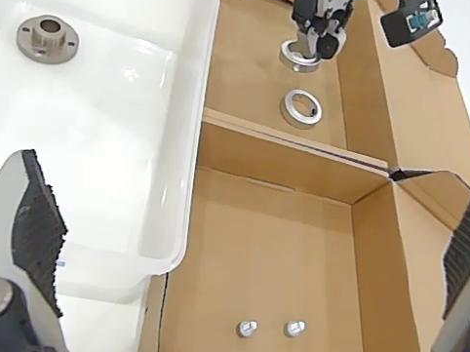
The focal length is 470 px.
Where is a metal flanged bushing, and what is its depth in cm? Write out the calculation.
Location: (46, 39)
Edge pixels: (45, 62), (49, 15)
Span in pixels = √((49 − 45)² + (62 − 15)²) = 47 px
True span ≈ 4.6 cm
Distance = focal length × true span / span in pixels = 470 × 4.6 / 47 = 46.0 cm
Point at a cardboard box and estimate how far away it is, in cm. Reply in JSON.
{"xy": [305, 232], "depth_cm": 47.5}
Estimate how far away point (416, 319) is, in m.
0.395
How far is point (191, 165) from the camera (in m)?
0.349
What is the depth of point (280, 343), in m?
0.398
